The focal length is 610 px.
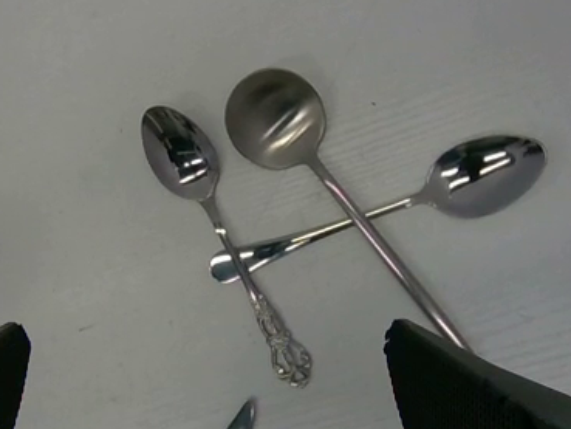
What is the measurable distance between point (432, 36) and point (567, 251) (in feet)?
0.401

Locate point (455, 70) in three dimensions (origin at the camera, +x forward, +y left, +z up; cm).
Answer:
(31.2, -8.2, 7.0)

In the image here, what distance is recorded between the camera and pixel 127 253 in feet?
1.098

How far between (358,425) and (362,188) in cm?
12.2

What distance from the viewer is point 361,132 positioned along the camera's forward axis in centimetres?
31.8

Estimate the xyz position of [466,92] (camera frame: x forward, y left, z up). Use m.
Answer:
(0.311, -0.087, 0.059)

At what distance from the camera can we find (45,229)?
34.3 cm

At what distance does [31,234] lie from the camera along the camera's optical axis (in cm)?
34.4

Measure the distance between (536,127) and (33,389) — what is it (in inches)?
12.04

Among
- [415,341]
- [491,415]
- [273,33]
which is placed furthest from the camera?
[273,33]

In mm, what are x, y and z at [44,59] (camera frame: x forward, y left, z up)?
(345, 141, 90)

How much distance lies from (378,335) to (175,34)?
0.193m

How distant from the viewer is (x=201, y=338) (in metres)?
0.327

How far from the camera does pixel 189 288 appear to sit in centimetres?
32.9

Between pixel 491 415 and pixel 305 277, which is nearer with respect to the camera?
pixel 491 415

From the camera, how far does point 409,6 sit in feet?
1.038

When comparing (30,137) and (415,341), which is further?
(30,137)

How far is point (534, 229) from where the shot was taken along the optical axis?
0.305m

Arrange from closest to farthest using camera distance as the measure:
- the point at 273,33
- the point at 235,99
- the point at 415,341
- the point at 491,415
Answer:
the point at 491,415, the point at 415,341, the point at 235,99, the point at 273,33

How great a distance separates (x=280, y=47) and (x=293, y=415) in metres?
0.194

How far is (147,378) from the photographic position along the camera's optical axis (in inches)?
13.03

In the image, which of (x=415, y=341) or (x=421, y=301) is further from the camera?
(x=421, y=301)

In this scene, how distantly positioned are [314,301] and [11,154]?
197 millimetres
